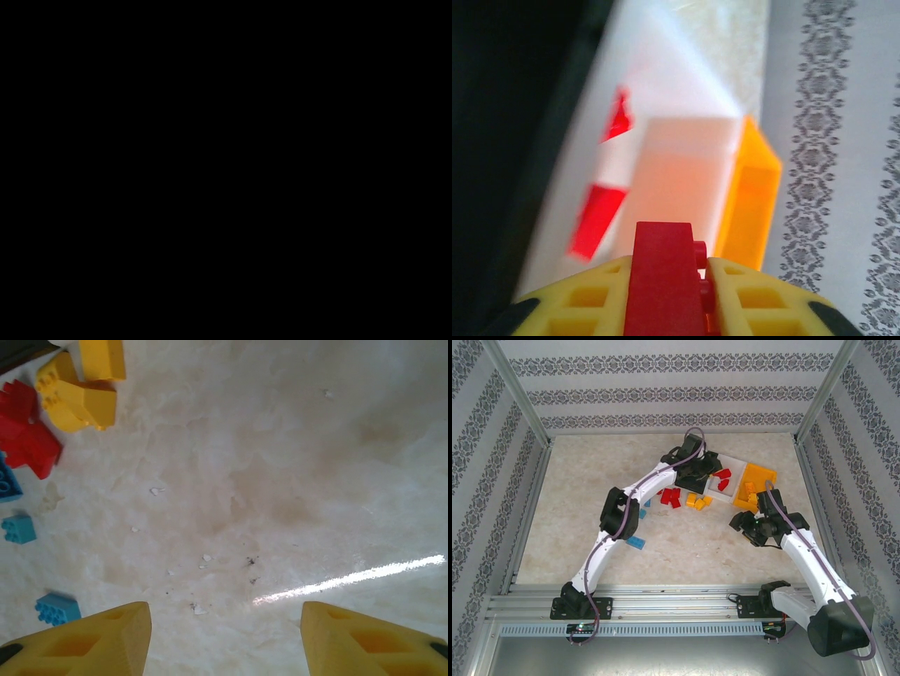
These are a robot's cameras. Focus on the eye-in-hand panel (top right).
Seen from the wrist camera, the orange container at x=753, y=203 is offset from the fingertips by 8.4 cm right.
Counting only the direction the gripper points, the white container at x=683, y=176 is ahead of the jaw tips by 10.9 cm.
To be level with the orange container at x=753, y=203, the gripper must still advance 17.8 cm.
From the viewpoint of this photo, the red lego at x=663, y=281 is 7.2 cm away.
